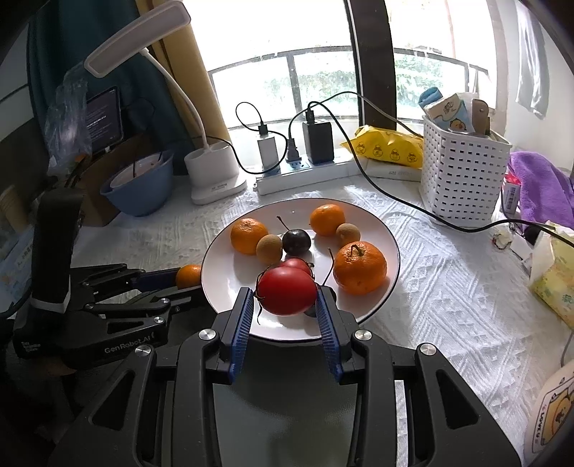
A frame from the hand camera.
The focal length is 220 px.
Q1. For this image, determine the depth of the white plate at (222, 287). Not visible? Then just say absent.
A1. Its depth is about 18.6 centimetres.

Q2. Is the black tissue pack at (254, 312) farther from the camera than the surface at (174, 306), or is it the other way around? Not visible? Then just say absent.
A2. absent

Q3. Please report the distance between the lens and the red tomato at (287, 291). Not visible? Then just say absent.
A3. It's roughly 10.9 centimetres from the lens.

